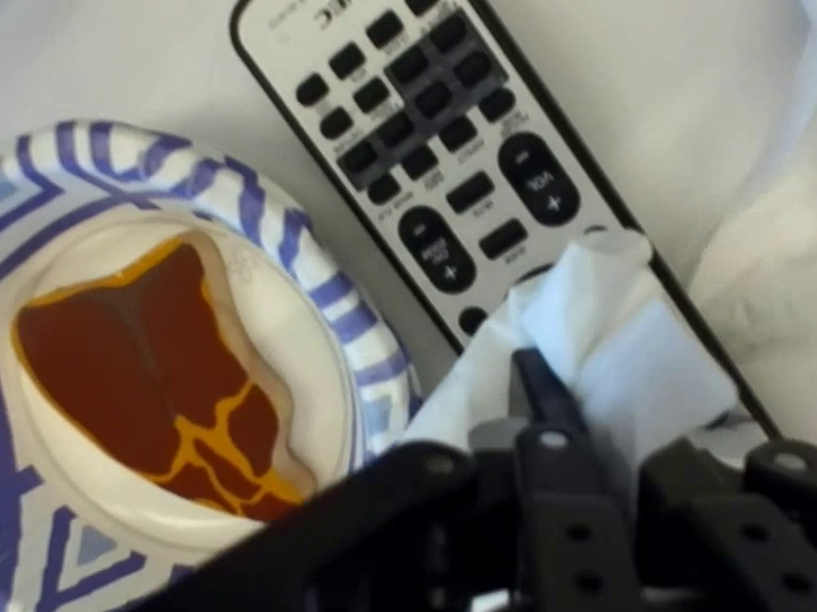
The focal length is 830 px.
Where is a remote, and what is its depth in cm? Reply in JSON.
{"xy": [381, 55], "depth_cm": 18.0}
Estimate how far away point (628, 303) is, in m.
0.150
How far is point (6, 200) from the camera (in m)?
0.194
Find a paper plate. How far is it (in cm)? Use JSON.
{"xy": [64, 535], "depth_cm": 23.0}
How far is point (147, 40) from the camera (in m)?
0.207
